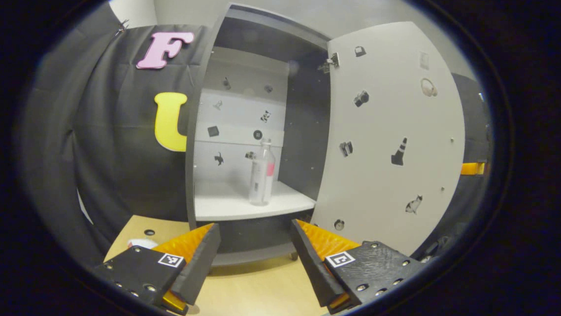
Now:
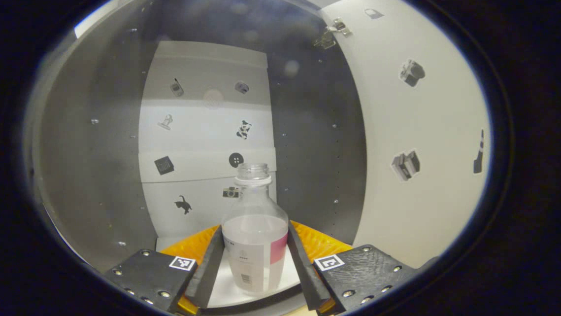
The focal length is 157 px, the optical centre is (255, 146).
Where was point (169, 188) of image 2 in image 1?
[213, 146]
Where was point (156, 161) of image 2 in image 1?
[208, 128]
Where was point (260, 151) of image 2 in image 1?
[274, 132]
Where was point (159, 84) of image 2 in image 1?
[216, 79]
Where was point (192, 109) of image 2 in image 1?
[235, 99]
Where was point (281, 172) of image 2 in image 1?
[285, 148]
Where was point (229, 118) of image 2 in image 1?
[258, 107]
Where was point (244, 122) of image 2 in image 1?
[266, 111]
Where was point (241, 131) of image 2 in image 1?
[264, 117]
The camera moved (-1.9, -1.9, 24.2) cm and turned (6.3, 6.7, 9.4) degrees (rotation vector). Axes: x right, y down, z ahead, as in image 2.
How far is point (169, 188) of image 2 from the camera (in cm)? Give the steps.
Match in image 1: (213, 146)
Lens distortion: too large to triangulate
Estimated depth ≈ 32.2 cm
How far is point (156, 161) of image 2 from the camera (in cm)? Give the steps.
Match in image 1: (208, 128)
Lens distortion: too large to triangulate
Estimated depth ≈ 31.3 cm
